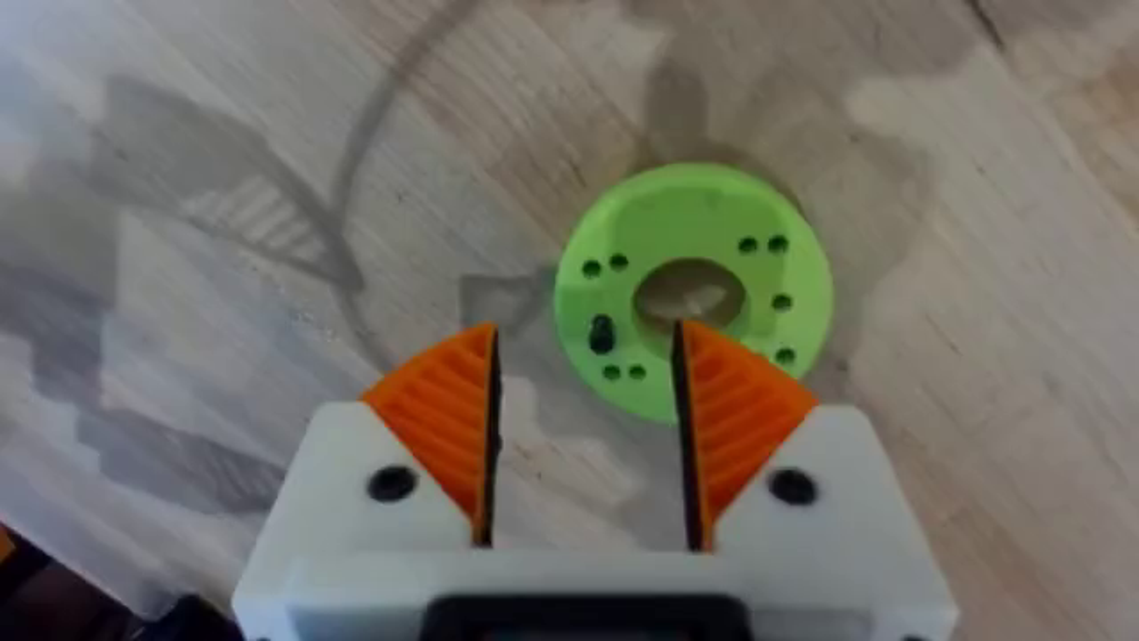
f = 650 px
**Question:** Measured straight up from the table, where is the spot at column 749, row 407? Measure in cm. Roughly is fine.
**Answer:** Its height is 9 centimetres.

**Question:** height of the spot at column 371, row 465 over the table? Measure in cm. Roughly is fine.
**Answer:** It's 12 centimetres up.

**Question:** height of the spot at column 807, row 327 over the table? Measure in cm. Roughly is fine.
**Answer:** It's 2 centimetres up.

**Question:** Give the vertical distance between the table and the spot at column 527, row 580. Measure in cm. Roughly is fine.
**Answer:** It's 15 centimetres up.

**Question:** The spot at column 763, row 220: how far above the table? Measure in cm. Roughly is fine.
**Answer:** Its height is 2 centimetres.

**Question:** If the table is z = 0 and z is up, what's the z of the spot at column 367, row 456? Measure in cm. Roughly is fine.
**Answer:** Its height is 12 centimetres.

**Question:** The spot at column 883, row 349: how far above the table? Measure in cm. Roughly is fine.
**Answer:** Its height is 0 centimetres.

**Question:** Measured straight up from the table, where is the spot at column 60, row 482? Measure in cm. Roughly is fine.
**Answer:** Its height is 0 centimetres.

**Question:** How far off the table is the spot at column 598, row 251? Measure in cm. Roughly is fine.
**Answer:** Its height is 2 centimetres.

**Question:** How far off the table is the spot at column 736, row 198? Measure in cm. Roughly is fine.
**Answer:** It's 2 centimetres up.

